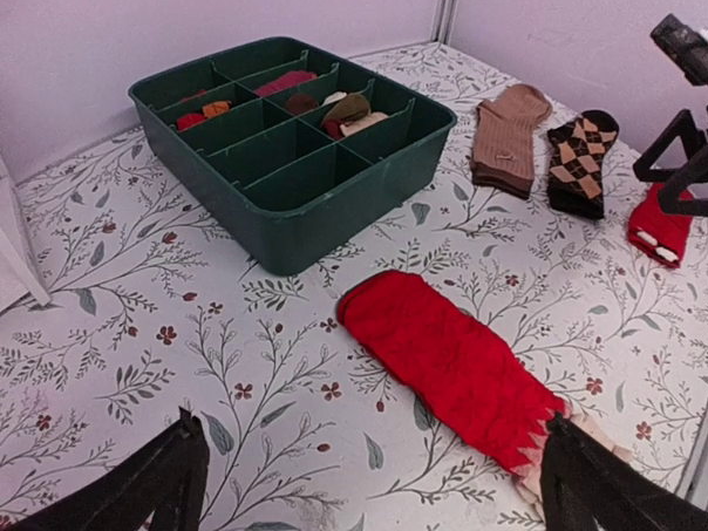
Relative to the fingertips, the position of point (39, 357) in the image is higher.
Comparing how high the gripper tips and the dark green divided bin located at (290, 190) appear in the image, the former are lower.
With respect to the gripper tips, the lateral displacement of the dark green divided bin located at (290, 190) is 7 centimeters left.
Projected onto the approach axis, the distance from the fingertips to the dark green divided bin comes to 26 centimeters.
